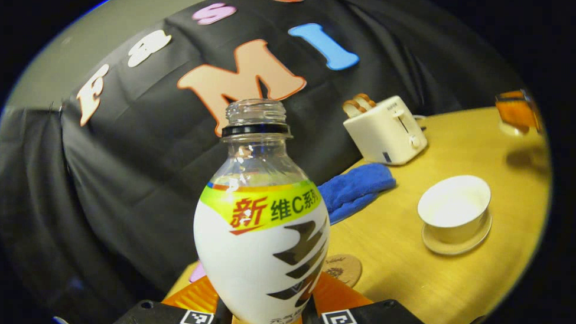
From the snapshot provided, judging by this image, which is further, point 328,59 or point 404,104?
point 328,59

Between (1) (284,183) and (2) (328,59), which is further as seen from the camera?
(2) (328,59)

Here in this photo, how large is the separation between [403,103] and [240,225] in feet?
1.704

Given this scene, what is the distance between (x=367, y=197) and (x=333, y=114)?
16.28 inches

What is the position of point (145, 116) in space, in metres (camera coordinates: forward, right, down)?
(0.564, -0.539, -0.224)

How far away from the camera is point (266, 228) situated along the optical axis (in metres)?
0.061

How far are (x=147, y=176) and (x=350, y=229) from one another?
716mm

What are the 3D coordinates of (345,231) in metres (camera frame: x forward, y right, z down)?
(0.317, 0.110, 0.143)

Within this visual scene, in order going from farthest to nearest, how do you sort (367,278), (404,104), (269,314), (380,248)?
(404,104), (380,248), (367,278), (269,314)

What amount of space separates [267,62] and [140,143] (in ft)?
1.953

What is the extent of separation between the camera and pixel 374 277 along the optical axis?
0.170m

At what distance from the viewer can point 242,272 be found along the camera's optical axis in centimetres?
5.8

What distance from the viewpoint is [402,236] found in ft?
0.700

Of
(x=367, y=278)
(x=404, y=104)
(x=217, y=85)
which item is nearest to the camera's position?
(x=367, y=278)

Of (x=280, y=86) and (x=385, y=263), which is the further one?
(x=280, y=86)

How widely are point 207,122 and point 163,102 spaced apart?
0.214m

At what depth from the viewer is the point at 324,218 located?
0.253ft

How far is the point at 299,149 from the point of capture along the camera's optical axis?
26.21 inches

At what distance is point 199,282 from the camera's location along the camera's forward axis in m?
0.084

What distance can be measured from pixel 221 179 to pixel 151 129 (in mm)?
710

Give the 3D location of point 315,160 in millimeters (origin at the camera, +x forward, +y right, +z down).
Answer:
(678, 100, -6)

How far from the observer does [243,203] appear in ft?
0.213

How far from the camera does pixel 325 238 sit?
7.5cm
